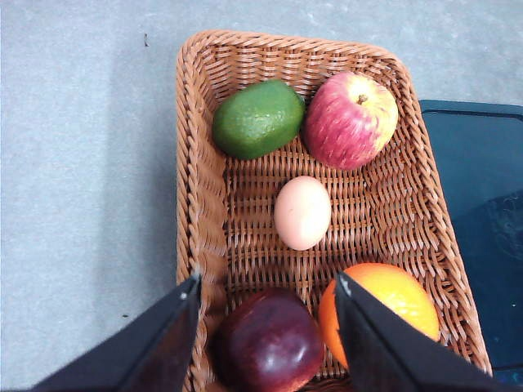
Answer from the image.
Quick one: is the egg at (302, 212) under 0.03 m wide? No
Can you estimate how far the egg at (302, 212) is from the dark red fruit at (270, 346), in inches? 3.8 in
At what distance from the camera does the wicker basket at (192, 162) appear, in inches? 9.9 in
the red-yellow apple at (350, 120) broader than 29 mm Yes
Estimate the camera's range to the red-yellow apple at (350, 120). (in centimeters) 27.5 cm
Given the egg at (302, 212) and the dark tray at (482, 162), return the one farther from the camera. The dark tray
